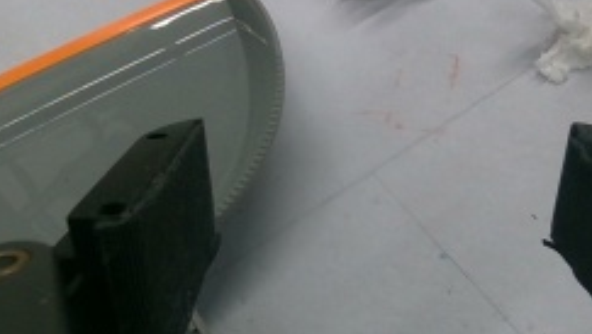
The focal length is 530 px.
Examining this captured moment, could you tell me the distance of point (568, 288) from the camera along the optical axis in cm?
16.3

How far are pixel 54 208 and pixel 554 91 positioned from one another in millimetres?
202

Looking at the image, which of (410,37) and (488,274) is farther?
(410,37)

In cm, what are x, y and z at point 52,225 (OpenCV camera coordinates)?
(-9.1, 2.2, 20.8)

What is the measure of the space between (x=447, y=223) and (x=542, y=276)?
0.120 ft

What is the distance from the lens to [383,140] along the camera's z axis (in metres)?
0.207

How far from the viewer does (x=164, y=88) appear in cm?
23.8

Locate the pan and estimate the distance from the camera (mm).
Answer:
(20,159), 228 mm

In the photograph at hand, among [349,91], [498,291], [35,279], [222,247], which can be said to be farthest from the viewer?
[349,91]

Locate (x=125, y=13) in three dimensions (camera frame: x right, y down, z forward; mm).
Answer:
(-81, -73, 270)

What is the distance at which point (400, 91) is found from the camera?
21.9cm

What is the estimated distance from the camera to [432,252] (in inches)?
7.02

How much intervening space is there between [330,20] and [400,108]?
0.061 m

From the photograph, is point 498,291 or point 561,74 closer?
point 498,291

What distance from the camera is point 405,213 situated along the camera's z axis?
188mm

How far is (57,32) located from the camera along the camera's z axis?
0.269 meters

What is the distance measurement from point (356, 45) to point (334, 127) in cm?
4.6

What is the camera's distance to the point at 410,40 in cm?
23.4
